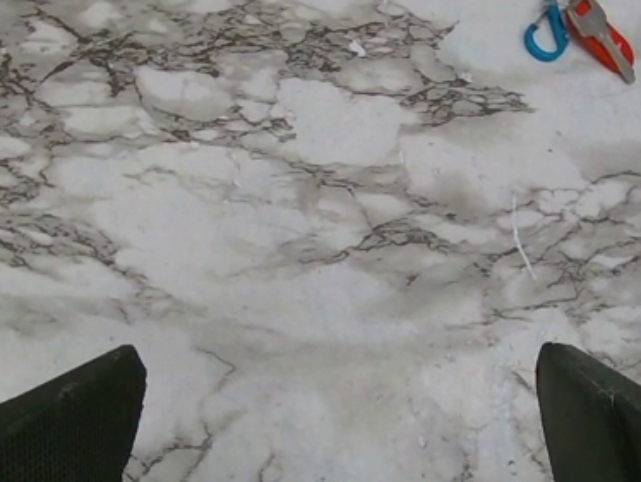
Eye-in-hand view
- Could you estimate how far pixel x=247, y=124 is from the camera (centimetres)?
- It's 29.2 cm away.
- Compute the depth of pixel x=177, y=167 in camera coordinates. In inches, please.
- It's about 10.9 in away.
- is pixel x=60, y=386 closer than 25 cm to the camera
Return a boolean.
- True
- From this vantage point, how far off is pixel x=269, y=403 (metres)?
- Estimated at 0.254 m.
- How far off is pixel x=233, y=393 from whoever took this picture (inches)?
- Its depth is about 9.9 in.
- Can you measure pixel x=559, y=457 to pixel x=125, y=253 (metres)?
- The distance is about 0.184 m.
